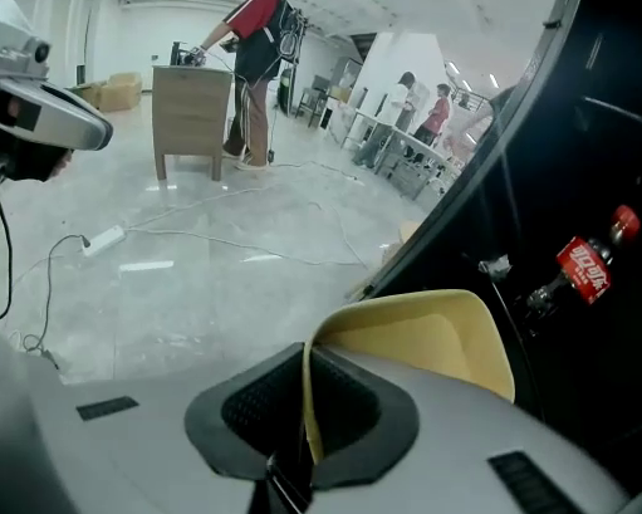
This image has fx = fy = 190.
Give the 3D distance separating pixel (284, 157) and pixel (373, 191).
approx. 3.6 feet

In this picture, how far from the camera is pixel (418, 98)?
approx. 7.7 feet

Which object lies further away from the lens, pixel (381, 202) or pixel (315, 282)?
pixel (381, 202)

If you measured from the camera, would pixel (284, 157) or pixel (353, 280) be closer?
pixel (353, 280)

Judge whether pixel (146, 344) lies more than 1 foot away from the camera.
yes

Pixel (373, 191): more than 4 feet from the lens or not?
yes

